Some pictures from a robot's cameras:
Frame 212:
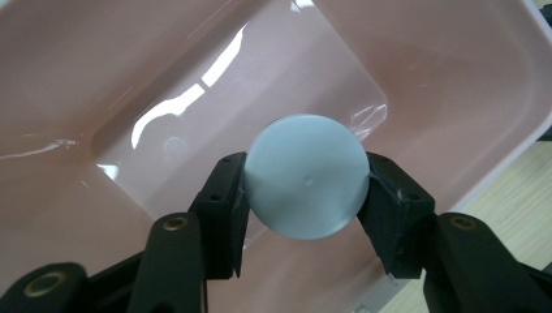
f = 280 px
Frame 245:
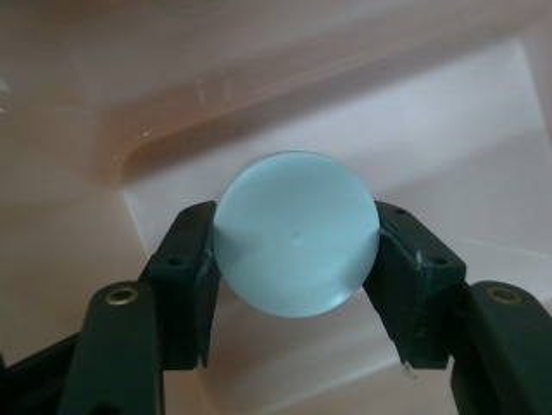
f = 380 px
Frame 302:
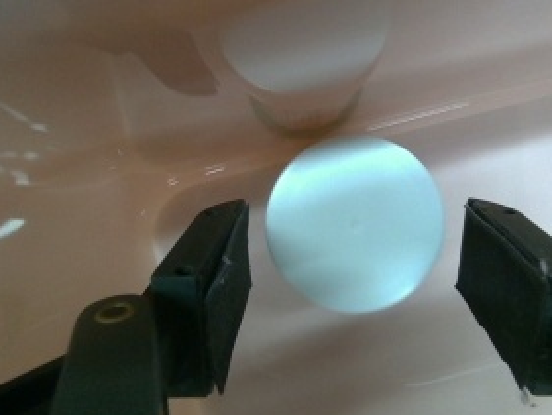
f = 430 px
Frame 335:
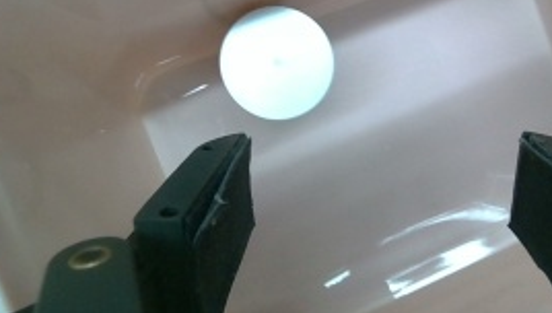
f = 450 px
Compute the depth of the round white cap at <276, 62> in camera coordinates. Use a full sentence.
From where the picture was taken, the round white cap at <276, 62> is about 15.9 centimetres away.
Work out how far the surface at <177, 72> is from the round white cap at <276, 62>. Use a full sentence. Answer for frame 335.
distance from the surface at <177, 72> to the round white cap at <276, 62> is roughly 6.9 centimetres
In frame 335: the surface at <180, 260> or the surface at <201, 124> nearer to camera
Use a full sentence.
When the surface at <180, 260> and the surface at <201, 124> are compared by distance to the camera, the closer is the surface at <180, 260>.
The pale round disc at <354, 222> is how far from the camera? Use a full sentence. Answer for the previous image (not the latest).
From the look of it, the pale round disc at <354, 222> is 9.6 centimetres from the camera.
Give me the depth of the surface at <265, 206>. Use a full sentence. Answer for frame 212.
Relative to the camera, the surface at <265, 206> sits at a depth of 8.6 centimetres.
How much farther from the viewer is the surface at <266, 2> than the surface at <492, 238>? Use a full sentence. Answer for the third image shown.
Along the depth axis, the surface at <266, 2> lies beyond the surface at <492, 238> by 6.0 centimetres.
